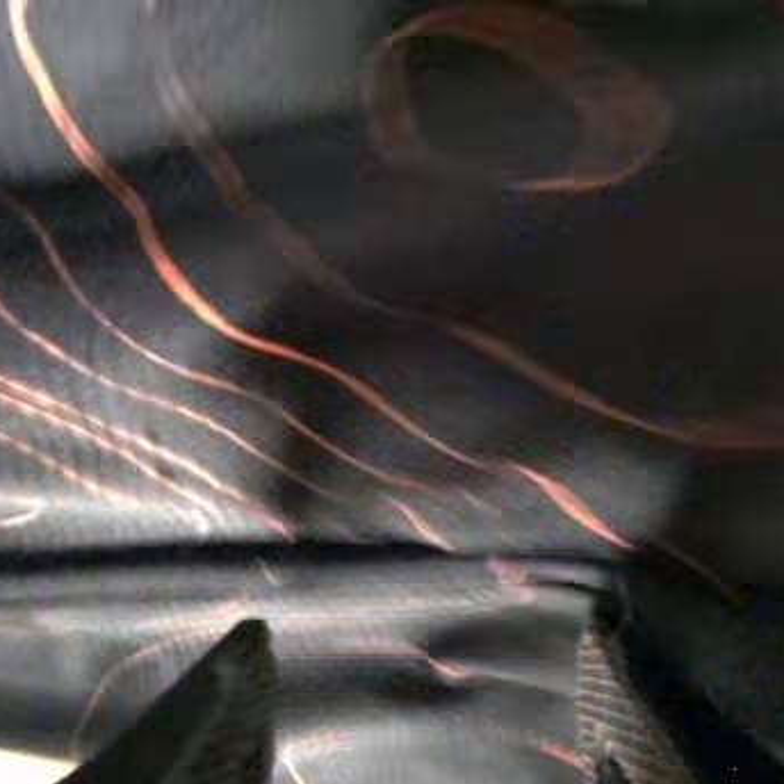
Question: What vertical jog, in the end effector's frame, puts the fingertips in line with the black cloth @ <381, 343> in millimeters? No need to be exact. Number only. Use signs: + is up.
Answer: 39

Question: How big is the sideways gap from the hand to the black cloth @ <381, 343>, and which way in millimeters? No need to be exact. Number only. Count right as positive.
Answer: -5

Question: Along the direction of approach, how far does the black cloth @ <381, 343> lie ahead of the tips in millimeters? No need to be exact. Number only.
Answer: 17

